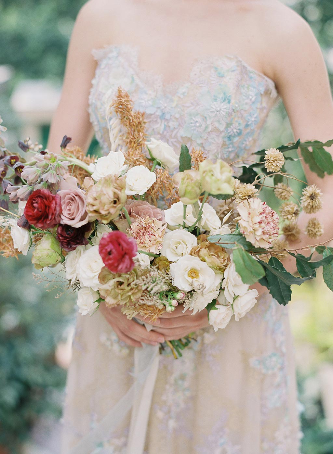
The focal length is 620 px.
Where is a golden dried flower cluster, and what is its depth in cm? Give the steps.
Location: (131, 128)
Endpoints: (119, 86), (141, 165)
Span in the image = sqrt((141 - 119)^2 + (165 - 86)^2) = 82 px
Real span: about 13.1 cm
Depth = focal length * real span / span in the image = 620 * 13.1 / 82 = 99.0 cm
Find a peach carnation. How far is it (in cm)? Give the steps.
Location: (258, 222)
Endpoints: (246, 200), (270, 245)
Span in the image = sqrt((270 - 246)^2 + (245 - 200)^2) = 51 px
Real span: about 7.0 cm
Depth = focal length * real span / span in the image = 620 * 7.0 / 51 = 85.1 cm
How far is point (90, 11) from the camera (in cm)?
120.8
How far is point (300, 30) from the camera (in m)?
1.100
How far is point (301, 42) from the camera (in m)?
1.095
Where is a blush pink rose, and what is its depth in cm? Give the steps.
Location: (73, 204)
Endpoints: (68, 177), (77, 228)
Span in the image = sqrt((77 - 68)^2 + (228 - 177)^2) = 52 px
Real span: about 7.2 cm
Depth = focal length * real span / span in the image = 620 * 7.2 / 52 = 85.8 cm
